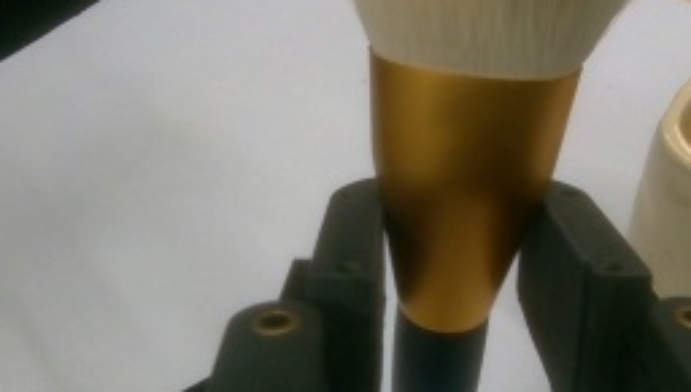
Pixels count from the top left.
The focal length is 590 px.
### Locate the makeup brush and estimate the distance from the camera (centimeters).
(465, 198), 7 centimetres

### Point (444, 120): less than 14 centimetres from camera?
Yes

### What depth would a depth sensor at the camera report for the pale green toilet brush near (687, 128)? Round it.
I don't see a pale green toilet brush.

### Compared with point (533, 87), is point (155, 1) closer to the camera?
No

